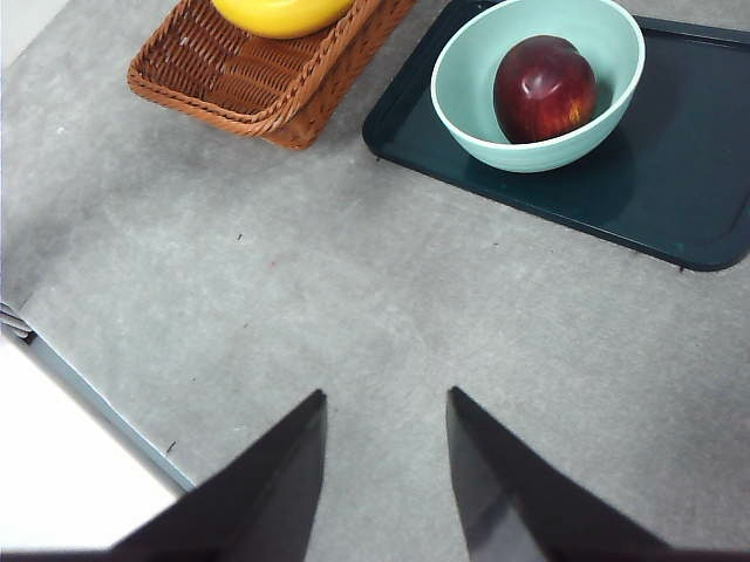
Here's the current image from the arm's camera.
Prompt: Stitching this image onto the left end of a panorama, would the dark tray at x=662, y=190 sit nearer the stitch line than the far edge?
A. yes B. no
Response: A

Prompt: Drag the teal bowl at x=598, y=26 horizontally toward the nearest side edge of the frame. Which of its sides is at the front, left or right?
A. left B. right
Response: B

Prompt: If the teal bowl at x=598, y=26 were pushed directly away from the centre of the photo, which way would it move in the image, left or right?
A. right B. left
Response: A

